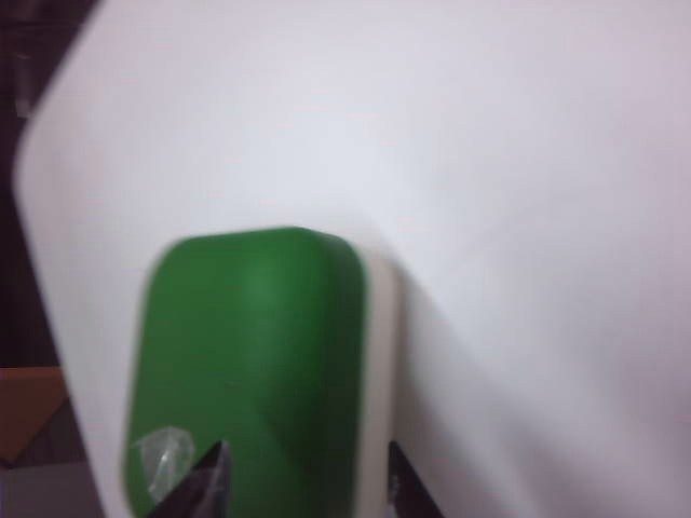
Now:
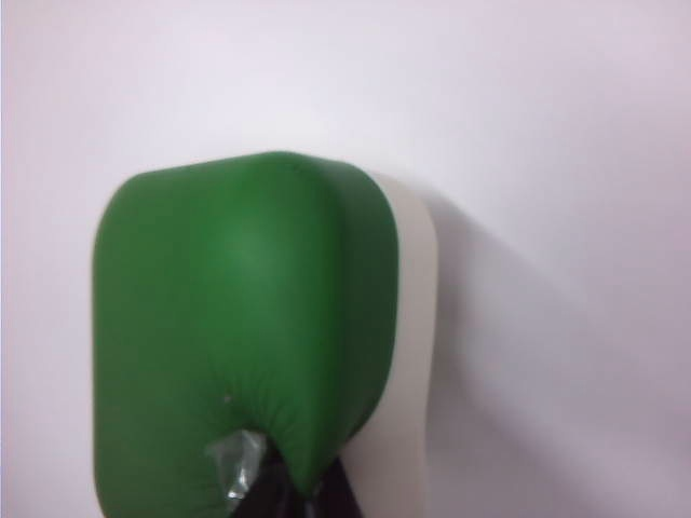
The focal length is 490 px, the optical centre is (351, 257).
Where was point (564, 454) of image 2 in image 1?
out of view
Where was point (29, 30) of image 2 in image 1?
[274, 46]
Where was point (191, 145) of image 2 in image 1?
[411, 163]
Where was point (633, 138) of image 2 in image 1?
out of view
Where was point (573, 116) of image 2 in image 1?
out of view
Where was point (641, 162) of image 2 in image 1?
out of view
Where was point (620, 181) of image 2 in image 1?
out of view
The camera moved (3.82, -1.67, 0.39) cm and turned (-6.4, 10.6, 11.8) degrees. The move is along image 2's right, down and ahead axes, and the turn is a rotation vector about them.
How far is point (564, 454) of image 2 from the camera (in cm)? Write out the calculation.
Same point in image 1: out of view, so can't triangulate
Depth by eye ≈ 13.6 cm
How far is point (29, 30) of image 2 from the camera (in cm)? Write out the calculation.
Same point in image 1: (274, 46)
Lens distortion: small
Without the rotation = (274, 46) rotated by (6.4, -10.6, -11.8) degrees = (117, -4)
Disparity in x = 117 - 29 = 88 px
Pixels from centre = 117 - 351 = -234 px
Depth = (focal length * move right - pixels from centre * move ahead) / disparity = (490 * 3.82 - (-234) * 0.39) / 88 = (1871.8 - (-91.26)) / 88 = 1963.06 / 88 = 22.3 cm
